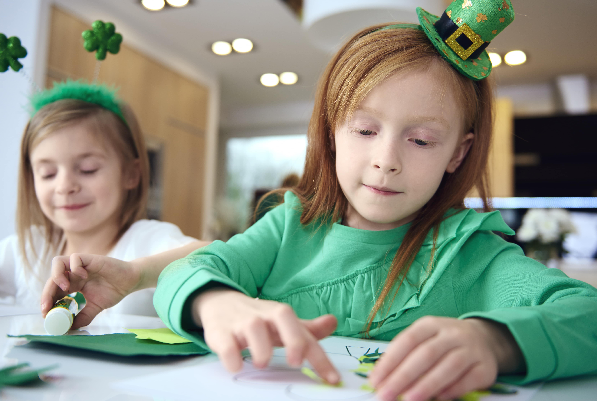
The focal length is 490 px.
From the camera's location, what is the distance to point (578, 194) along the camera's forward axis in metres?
3.99

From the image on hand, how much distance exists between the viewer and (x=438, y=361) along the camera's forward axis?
0.35 meters

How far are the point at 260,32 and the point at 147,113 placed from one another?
1.00 meters

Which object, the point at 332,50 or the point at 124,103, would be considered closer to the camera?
the point at 124,103

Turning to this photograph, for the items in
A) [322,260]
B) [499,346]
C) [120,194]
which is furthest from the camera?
[120,194]

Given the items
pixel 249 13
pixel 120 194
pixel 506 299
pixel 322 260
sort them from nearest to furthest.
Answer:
pixel 506 299 → pixel 322 260 → pixel 120 194 → pixel 249 13

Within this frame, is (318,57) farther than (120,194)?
Yes

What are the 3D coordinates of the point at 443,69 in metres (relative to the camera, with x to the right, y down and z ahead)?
(0.19, -0.17, 0.65)

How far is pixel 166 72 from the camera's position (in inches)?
145

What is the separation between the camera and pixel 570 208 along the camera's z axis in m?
4.03

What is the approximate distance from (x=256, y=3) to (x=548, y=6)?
1.77m

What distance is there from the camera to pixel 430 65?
2.11ft

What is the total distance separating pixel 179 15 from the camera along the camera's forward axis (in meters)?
3.22

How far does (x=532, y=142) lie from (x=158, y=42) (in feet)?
10.4

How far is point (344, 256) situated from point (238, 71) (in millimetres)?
3848

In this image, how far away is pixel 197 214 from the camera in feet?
13.5

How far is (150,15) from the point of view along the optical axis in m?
3.23

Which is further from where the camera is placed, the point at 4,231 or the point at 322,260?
the point at 4,231

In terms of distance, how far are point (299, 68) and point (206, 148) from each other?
1052 millimetres

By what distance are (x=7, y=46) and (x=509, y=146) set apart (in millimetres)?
4058

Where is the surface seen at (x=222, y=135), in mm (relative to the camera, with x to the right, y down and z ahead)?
(-888, -760, 5690)

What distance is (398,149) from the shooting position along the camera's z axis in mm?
602

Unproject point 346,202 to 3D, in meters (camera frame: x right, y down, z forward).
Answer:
(0.07, 0.00, 0.75)
